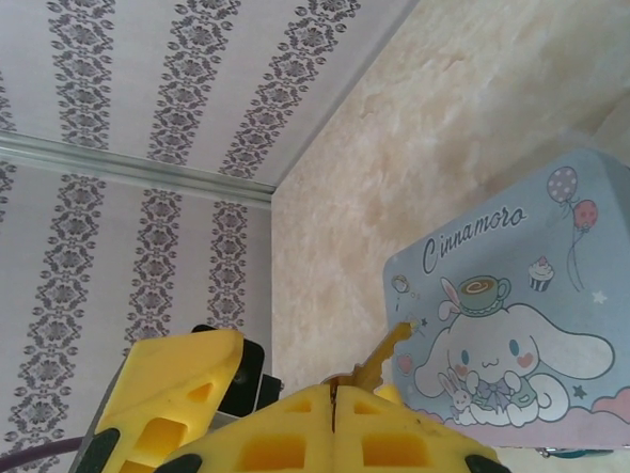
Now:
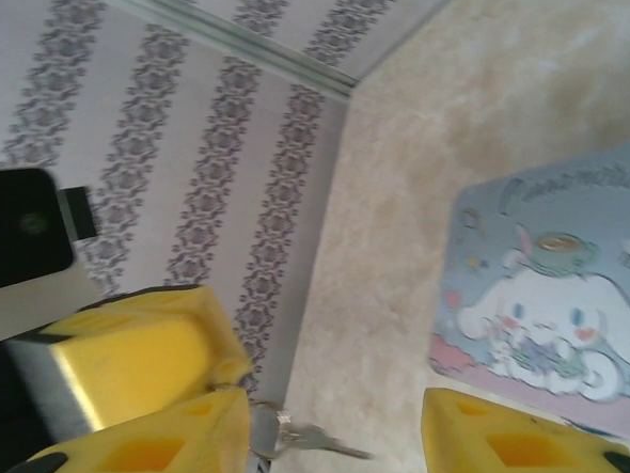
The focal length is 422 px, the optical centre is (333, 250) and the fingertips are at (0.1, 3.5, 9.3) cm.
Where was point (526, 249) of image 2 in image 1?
[455, 298]
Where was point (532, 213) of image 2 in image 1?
[450, 265]
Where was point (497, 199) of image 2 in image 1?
[419, 261]
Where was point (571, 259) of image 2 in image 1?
[493, 297]
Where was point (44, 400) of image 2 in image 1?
out of view
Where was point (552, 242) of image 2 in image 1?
[473, 286]
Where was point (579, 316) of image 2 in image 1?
[516, 346]
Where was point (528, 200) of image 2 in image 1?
[444, 255]
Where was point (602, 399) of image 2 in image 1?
[558, 418]
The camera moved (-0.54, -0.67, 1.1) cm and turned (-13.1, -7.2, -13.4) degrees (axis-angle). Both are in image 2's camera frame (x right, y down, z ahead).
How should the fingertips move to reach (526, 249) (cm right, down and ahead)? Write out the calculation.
Same point in image 1: (455, 298)
Lens distortion: small, but the parallax is too slight for a reliable depth
Estimated depth ≈ 23.1 cm
Right of the camera = (x - centre x) · depth / focal length = (526 - 333) · 23.1 / 422 = 10.6 cm
Down from the camera = (y - centre y) · depth / focal length = (249 - 250) · 23.1 / 422 = -0.1 cm
From the fingertips = (right, down, depth) - fingertips = (10.6, -0.1, 23.1) - (0.1, 3.5, 9.3) = (10.5, -3.6, 13.8) cm
Between the fingers? no
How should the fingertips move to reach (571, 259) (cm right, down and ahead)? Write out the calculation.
Same point in image 1: (493, 297)
Lens distortion: small, but the parallax is too slight for a reliable depth
Estimated depth ≈ 20.5 cm
Right of the camera ≈ 11.7 cm
Down from the camera ≈ 0.5 cm
From the fingertips = (right, down, depth) - fingertips = (11.7, 0.5, 20.5) - (0.1, 3.5, 9.3) = (11.6, -3.0, 11.2) cm
Between the fingers? no
